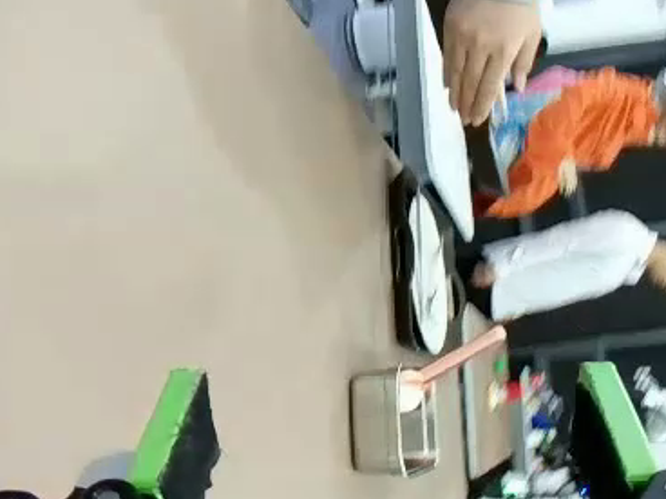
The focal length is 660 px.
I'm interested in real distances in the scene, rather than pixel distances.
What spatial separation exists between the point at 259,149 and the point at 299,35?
7.30 inches

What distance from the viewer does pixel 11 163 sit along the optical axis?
289mm

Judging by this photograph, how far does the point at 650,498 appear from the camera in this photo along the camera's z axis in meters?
0.095

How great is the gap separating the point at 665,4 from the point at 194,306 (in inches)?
193.77

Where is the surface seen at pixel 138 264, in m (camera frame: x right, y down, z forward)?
(-0.116, 0.010, 0.381)

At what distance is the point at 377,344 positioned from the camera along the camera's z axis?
81.1cm

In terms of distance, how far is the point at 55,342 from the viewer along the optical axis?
1.005 feet

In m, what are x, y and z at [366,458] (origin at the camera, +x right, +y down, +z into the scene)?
(0.032, 0.217, 0.657)

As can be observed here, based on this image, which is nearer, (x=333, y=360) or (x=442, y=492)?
(x=333, y=360)

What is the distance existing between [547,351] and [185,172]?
4988mm

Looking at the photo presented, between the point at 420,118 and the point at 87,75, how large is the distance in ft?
3.981

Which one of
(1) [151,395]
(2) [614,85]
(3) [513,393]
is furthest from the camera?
(3) [513,393]

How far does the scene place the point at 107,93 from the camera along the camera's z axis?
36.3cm

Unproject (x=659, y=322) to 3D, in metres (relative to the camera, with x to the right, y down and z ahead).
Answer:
(2.489, 0.600, 4.599)

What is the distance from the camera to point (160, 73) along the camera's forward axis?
0.419m

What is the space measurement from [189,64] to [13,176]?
0.201 metres

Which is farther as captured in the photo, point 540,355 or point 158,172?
point 540,355

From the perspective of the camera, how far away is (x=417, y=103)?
150.5cm

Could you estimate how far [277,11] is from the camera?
62.2 centimetres

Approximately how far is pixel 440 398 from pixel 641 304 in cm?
421.3

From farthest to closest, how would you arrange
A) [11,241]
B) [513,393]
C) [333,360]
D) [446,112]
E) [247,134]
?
[513,393]
[446,112]
[333,360]
[247,134]
[11,241]

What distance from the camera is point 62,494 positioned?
29.2 cm
